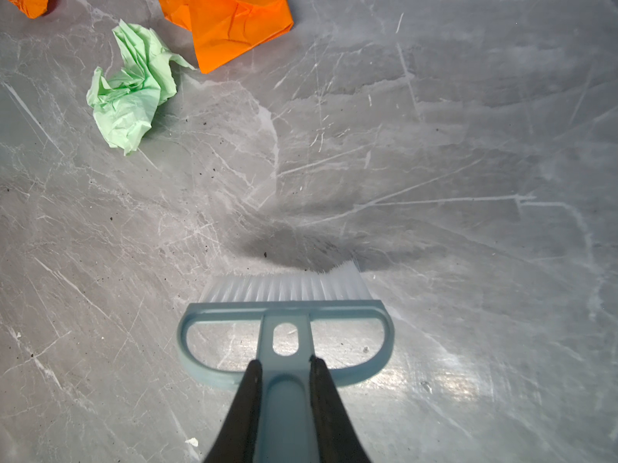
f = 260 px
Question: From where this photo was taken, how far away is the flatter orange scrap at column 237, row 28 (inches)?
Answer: Around 7.4 in.

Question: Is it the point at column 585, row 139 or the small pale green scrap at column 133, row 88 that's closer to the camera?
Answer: The point at column 585, row 139 is the nearer one.

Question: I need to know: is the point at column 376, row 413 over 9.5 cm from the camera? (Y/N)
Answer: Y

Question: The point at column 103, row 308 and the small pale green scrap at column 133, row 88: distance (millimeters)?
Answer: 196 mm

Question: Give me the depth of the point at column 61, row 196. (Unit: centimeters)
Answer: Depth: 25.1 cm.

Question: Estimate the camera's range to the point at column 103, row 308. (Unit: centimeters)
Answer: The camera is 24.2 cm from the point at column 103, row 308.

